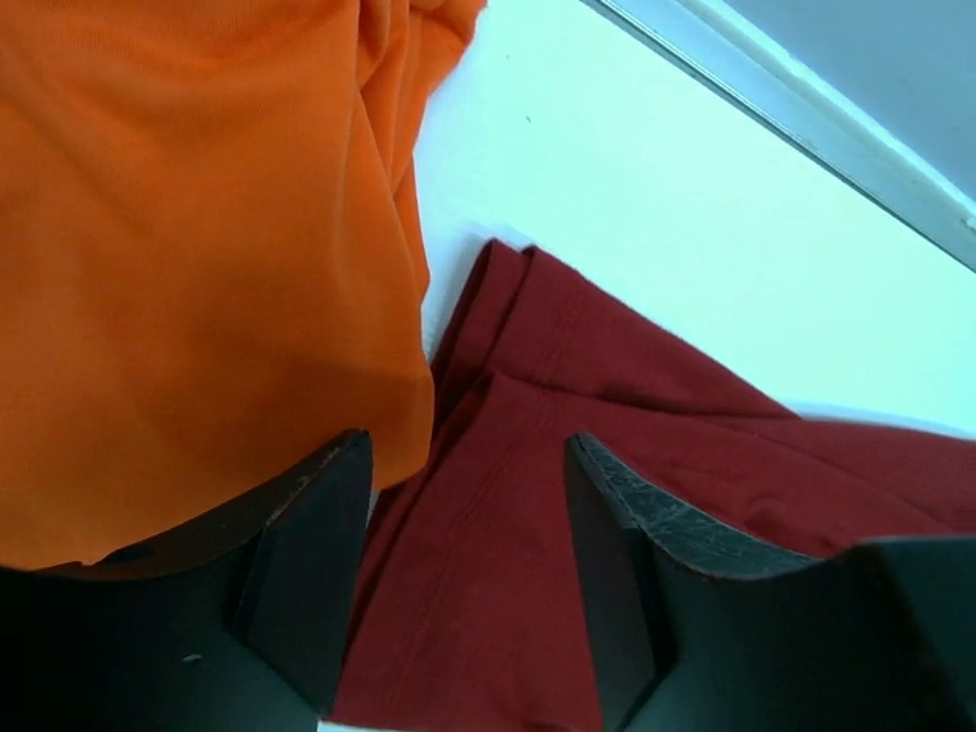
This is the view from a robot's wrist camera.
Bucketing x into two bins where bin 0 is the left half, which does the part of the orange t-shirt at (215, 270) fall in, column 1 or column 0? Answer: Column 0
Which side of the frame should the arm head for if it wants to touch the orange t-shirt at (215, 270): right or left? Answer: Left
